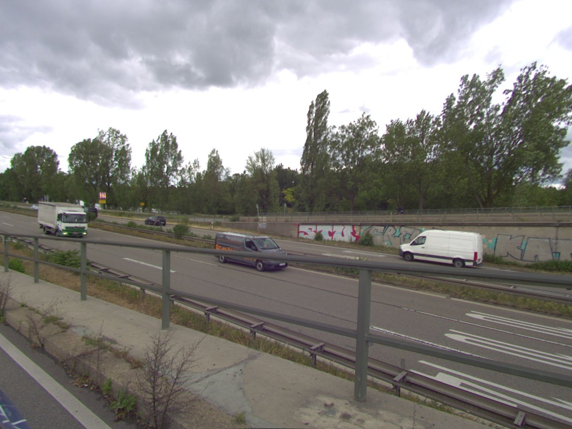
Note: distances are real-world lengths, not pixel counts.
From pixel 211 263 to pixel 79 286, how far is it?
361 inches

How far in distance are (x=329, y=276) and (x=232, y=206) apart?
59168mm

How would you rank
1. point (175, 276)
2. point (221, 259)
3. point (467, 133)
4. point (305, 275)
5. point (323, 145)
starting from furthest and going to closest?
point (323, 145), point (467, 133), point (221, 259), point (305, 275), point (175, 276)

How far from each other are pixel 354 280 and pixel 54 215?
30.3 metres

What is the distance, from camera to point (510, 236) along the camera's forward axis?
28.9m

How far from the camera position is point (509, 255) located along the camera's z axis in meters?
28.9

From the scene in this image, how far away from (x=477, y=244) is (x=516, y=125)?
97.1 ft

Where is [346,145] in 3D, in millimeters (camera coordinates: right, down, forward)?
(7484, -8293, 44370)

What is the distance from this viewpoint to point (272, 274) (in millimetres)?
20862

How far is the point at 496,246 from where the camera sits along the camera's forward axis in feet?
81.7

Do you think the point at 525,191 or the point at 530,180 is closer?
the point at 525,191

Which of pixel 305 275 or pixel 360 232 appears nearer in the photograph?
pixel 305 275

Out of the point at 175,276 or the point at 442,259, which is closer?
the point at 175,276

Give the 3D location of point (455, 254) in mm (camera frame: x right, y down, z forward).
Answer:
(12269, 2840, 26371)

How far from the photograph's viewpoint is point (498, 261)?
24.8m

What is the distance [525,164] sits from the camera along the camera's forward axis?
1467 inches

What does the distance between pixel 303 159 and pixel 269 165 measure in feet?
30.2

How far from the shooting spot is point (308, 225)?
136ft

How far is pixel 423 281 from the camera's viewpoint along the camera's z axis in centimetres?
1858

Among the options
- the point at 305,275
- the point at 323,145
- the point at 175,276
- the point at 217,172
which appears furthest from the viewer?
the point at 217,172

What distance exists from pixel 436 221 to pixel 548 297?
77.2 feet

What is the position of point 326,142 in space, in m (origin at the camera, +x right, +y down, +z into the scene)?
(5.56, -9.61, 48.91)

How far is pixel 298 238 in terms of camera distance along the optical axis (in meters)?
41.9
